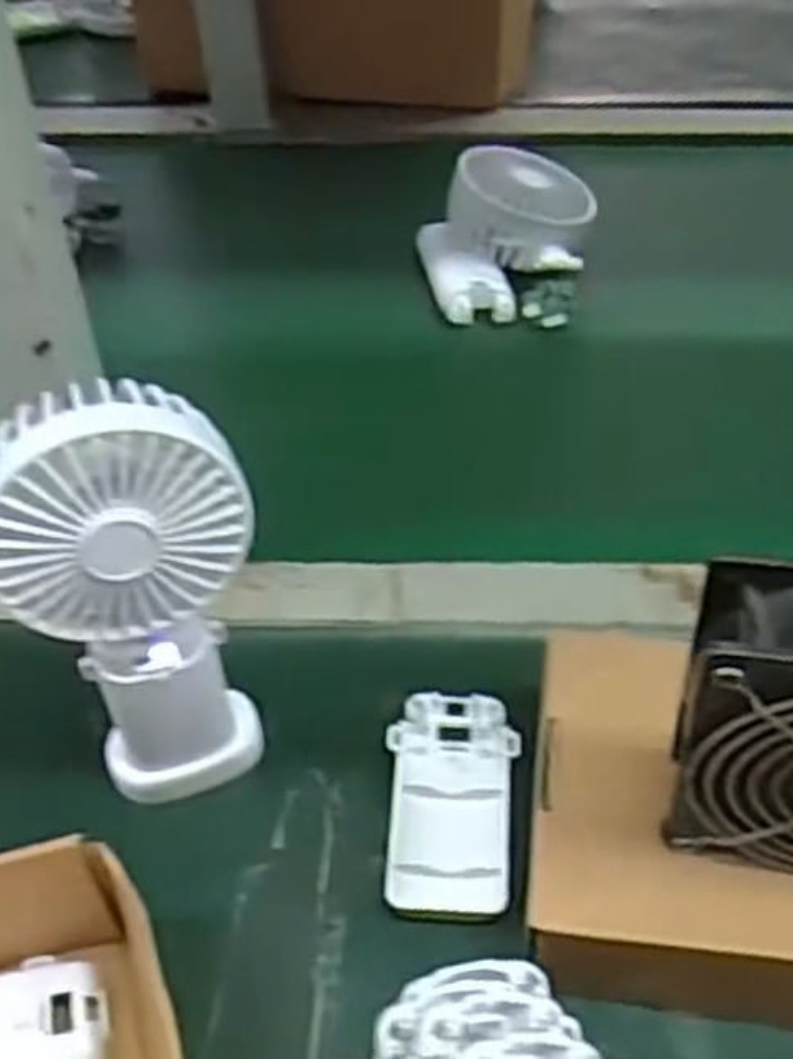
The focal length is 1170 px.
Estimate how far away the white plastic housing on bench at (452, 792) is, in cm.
47.7
